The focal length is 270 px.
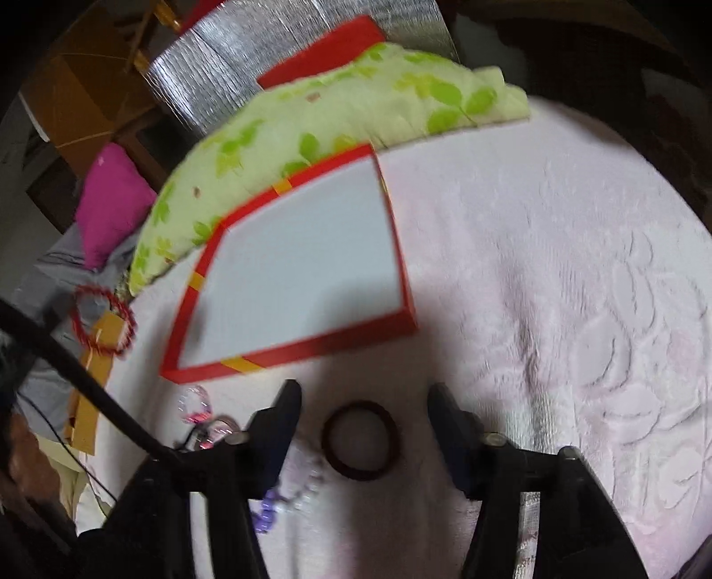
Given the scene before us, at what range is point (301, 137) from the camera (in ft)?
1.031

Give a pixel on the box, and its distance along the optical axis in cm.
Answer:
(289, 348), 18.0 cm

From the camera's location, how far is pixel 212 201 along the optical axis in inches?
14.92

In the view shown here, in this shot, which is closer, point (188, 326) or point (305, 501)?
point (305, 501)

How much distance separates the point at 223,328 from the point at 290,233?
0.129m

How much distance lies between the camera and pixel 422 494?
123 millimetres

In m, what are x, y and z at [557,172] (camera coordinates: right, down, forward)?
(0.202, -0.145, 0.198)

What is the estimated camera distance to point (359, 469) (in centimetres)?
14.4

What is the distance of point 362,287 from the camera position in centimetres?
21.1

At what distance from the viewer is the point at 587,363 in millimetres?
119

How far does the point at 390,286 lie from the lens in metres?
0.202

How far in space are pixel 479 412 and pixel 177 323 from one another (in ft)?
1.041

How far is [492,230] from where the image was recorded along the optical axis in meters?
0.197

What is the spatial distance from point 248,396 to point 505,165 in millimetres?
336

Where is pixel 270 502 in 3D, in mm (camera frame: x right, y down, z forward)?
(-60, 125, 143)

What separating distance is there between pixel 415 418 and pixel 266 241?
26.4cm

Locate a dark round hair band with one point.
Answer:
[362,440]

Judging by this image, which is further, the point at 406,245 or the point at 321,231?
the point at 321,231
